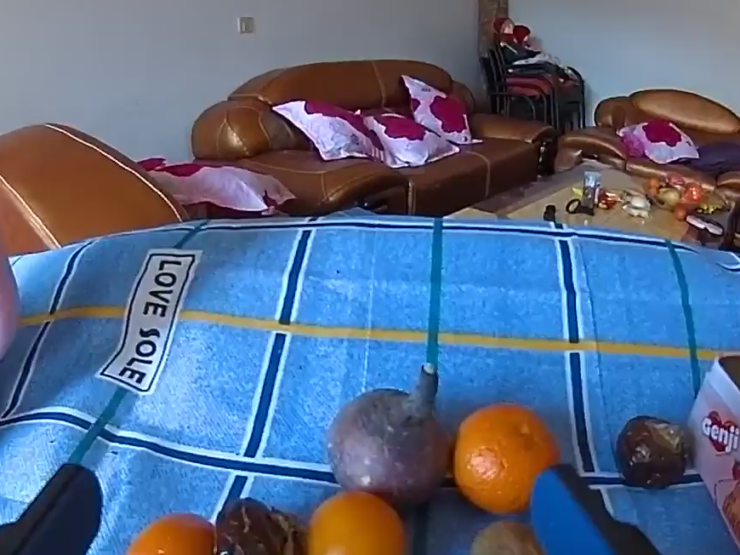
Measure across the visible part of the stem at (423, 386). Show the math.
Real size ≈ 2.1 cm
Edge pixels: (418, 417), (428, 364)
Size in the image = √((428 − 418)² + (417 − 364)²) = 54 px
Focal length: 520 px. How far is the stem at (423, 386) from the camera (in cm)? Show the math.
Depth = focal length × real size ÷ size in the image = 520 × 2.1 ÷ 54 = 20.2 cm
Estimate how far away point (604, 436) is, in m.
0.222
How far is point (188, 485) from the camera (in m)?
0.216
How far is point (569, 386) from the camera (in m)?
0.243
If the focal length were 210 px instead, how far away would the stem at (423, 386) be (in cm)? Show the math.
Depth = focal length × real size ÷ size in the image = 210 × 2.1 ÷ 54 = 8.2 cm
